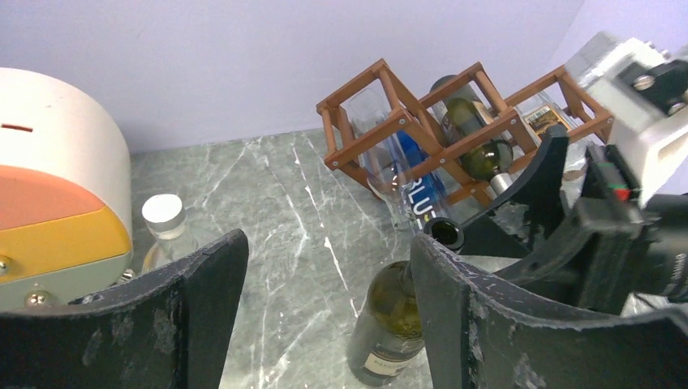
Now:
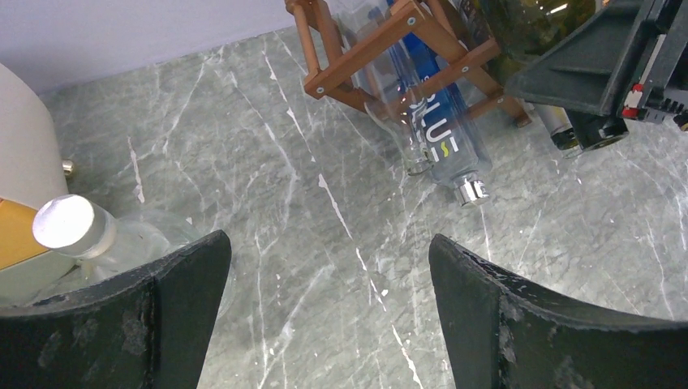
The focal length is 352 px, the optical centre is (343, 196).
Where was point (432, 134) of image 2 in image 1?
[418, 209]
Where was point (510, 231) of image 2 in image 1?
hidden
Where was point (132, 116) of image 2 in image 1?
[183, 178]
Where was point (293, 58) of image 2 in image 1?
[314, 150]
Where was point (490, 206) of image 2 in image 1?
hidden
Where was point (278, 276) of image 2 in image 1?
[281, 314]
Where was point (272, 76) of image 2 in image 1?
[296, 161]
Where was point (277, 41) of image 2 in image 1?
[304, 137]
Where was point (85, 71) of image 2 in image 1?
[155, 143]
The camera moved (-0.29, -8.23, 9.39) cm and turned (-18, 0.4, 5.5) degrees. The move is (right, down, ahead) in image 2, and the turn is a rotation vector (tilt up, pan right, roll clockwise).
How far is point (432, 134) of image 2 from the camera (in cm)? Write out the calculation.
Match in image 1: (418, 209)
Lens distortion: small
Corrected for the turn = (418, 209) rotated by (18, -0.4, -5.5) degrees = (414, 88)
Parallax in y = 88 − 134 = -46 px
Pixels from centre = 88 − 196 = -108 px
Depth = (focal length × move down − pixels from centre × move ahead) / parallax = (352 × (-8.23) − (-108) × 9.39) / (-46) = (-2896.96 − (-1014.12)) / (-46) = -1882.84 / (-46) = 40.9 cm
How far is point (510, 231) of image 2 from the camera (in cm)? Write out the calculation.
Match in image 1: hidden, so can't triangulate
Depth ≈ 46.1 cm
